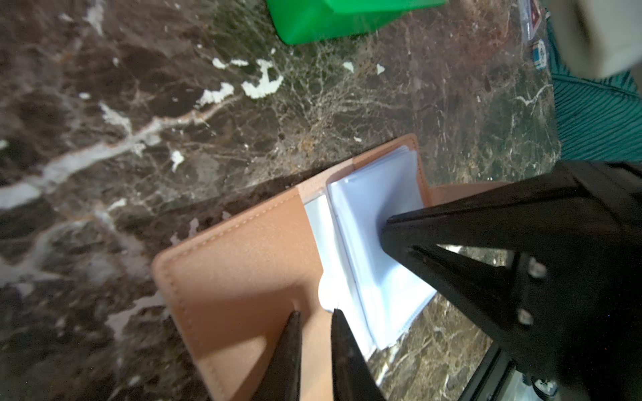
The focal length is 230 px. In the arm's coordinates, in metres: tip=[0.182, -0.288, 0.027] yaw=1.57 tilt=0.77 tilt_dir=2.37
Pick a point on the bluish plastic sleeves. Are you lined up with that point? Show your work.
Bluish plastic sleeves: at (375, 208)
Going straight down, the gripper lands at: (302, 316)
Gap right in the image ~ 0.050 m
Gap up in the image ~ 0.045 m
Image right, in the arm's axes = (cos(yaw), sin(yaw)) = (cos(1.57), sin(1.57)) = (0.001, 1.000)
Image up, in the arm's axes = (-sin(yaw), cos(yaw)) = (-1.000, 0.001)
Move = gap right * image right + gap up * image up = 0.050 * (0.001, 1.000) + 0.045 * (-1.000, 0.001) = (-0.045, 0.050) m
New position = tip + move = (0.182, -0.288) + (-0.045, 0.050) = (0.137, -0.238) m
Distance to move = sqrt((-0.045)**2 + 0.050**2) = 0.067 m
Lined up (within 0.02 m)? 0.067 >= 0.02, so no
